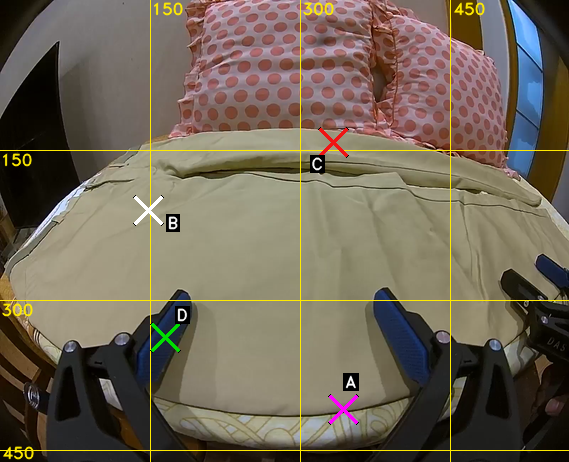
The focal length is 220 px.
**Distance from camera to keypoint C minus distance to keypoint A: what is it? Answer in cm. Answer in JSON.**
{"value_cm": 24}

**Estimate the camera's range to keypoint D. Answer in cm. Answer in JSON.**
{"value_cm": 8}

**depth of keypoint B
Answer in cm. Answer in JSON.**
{"value_cm": 19}

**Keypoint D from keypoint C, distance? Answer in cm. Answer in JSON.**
{"value_cm": 32}

